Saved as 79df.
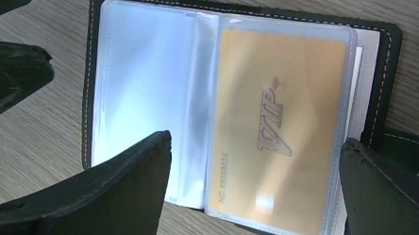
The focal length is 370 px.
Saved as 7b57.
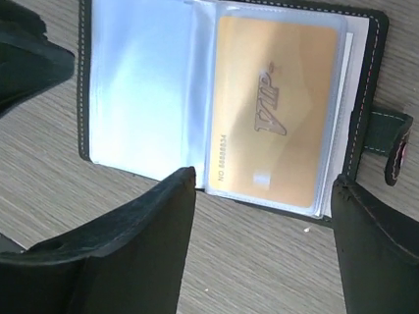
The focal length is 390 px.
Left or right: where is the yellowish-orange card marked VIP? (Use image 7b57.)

right

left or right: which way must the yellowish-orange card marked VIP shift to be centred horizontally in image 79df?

left

